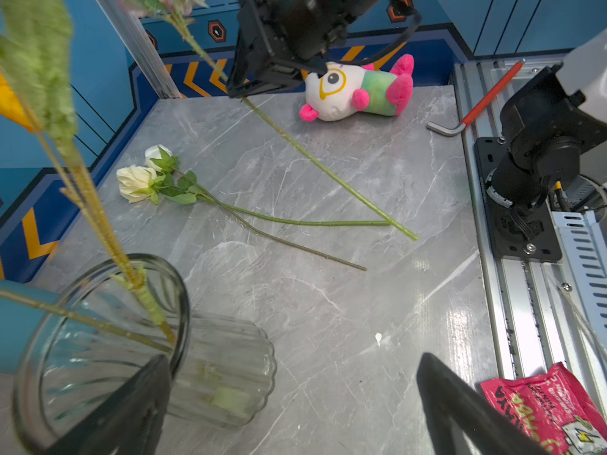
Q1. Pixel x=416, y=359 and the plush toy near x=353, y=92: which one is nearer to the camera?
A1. Pixel x=416, y=359.

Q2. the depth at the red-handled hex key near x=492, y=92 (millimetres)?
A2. 467 mm.

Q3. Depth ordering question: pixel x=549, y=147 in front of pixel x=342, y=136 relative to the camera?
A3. Yes.

